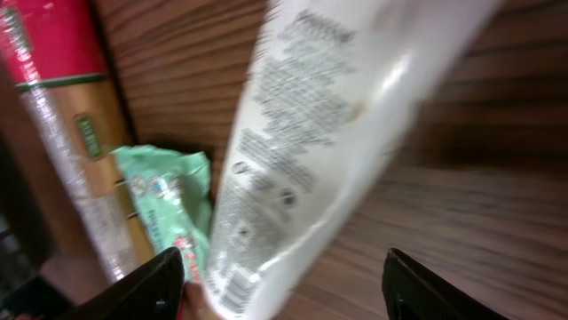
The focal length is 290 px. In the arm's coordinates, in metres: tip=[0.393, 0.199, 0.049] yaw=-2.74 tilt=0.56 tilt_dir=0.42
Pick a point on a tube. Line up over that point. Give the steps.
Tube: pixel (374, 39)
Going straight down, the gripper lands at: (344, 189)
Offset right in the picture ≈ 0.009 m
Offset up in the picture ≈ 0.068 m
Picture right, in the arm's axes = (cos(yaw), sin(yaw)) = (cos(-2.74), sin(-2.74)) = (-0.920, -0.391)
Picture up, in the arm's axes = (-sin(yaw), cos(yaw)) = (0.391, -0.920)
Move = offset right · picture right + offset up · picture up = 0.009 · (-0.920, -0.391) + 0.068 · (0.391, -0.920) = (0.018, -0.066) m
Target = tip + move = (0.393, 0.199) + (0.018, -0.066) = (0.411, 0.133) m
Length of the move = √(0.018² + (-0.066)²) = 0.068 m
Lined up to begin with (within 0.02 m)? 0.068 ≥ 0.02, so no
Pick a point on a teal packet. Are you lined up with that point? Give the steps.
Teal packet: pixel (166, 174)
Going straight down, the gripper lands at: (344, 189)
Offset right in the picture ≈ -0.105 m
Offset up in the picture ≈ -0.012 m, ignoring height (the point only appears above the landing spot because of the viewpoint)
Picture right, in the arm's axes = (cos(yaw), sin(yaw)) = (cos(-2.74), sin(-2.74)) = (-0.920, -0.391)
Picture up, in the arm's axes = (-sin(yaw), cos(yaw)) = (0.391, -0.920)
Move = offset right · picture right + offset up · picture up = -0.105 · (-0.920, -0.391) + (-0.012) · (0.391, -0.920) = (0.092, 0.052) m
Target = tip + move = (0.393, 0.199) + (0.092, 0.052) = (0.485, 0.251) m
Length of the move = √(0.092² + 0.052²) = 0.106 m
Lined up (within 0.02 m)? 0.106 ≥ 0.02, so no
